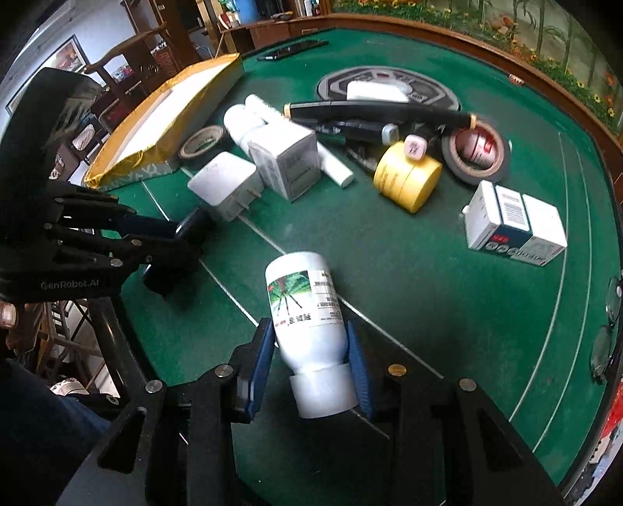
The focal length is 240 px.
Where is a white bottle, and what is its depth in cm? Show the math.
Position in the image: (308, 315)
Edge pixels: (277, 344), (345, 323)
Size in pixels = √((345 − 277)² + (344 − 323)²) = 71 px
Actual size ≈ 3.3 cm
Distance from the camera = focal length × actual size / size in pixels = 240 × 3.3 / 71 = 11.2 cm
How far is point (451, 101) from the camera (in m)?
0.218
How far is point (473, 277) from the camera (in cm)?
13.0
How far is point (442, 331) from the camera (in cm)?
12.0
